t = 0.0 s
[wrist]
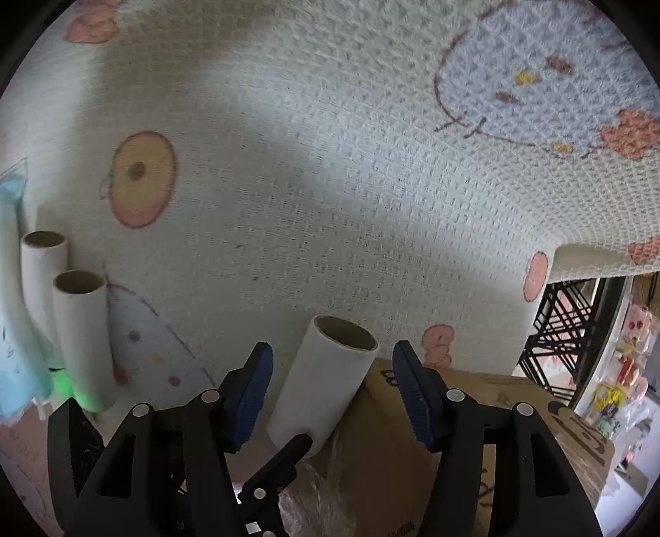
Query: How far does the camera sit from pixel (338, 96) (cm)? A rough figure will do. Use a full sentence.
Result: In camera coordinates, pixel (338, 96) has a depth of 11 cm.
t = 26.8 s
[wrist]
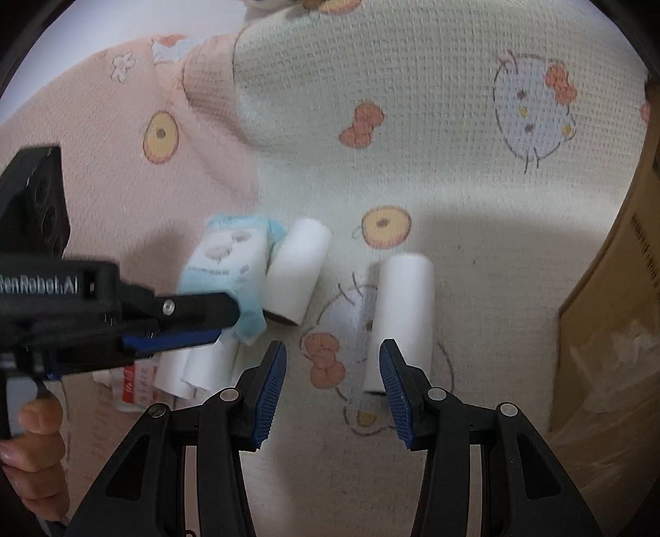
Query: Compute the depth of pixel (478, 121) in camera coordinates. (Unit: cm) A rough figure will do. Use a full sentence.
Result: From the lens, pixel (478, 121) is about 17 cm away.
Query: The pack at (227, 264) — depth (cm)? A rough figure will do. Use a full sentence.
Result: From where the picture was taken, the pack at (227, 264) is about 19 cm away.
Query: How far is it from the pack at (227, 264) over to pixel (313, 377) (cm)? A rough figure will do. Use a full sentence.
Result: The pack at (227, 264) and pixel (313, 377) sit about 11 cm from each other.
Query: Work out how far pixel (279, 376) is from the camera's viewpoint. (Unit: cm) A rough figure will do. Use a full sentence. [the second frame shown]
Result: The camera is separated from pixel (279, 376) by 11 cm.
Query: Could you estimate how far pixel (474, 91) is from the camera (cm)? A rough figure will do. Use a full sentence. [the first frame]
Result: From where the picture was taken, pixel (474, 91) is about 11 cm away.
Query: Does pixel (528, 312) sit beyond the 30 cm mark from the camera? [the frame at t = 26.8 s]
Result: Nope
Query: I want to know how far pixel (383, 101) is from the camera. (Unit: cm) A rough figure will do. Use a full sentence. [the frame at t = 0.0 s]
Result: Seen from the camera, pixel (383, 101) lies at a depth of 12 cm.
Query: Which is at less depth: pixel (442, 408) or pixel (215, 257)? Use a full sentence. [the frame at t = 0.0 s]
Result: Of pixel (442, 408) and pixel (215, 257), the lower depth value goes to pixel (442, 408).
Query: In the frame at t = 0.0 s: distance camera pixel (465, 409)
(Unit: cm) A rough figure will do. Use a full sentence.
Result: Pixel (465, 409) lies at roughly 6 cm from the camera.
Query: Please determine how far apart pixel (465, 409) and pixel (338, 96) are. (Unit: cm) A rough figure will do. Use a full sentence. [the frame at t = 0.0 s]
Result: The real-world distance between pixel (465, 409) and pixel (338, 96) is approximately 16 cm.
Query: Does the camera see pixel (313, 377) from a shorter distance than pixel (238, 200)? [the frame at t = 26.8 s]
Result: Yep
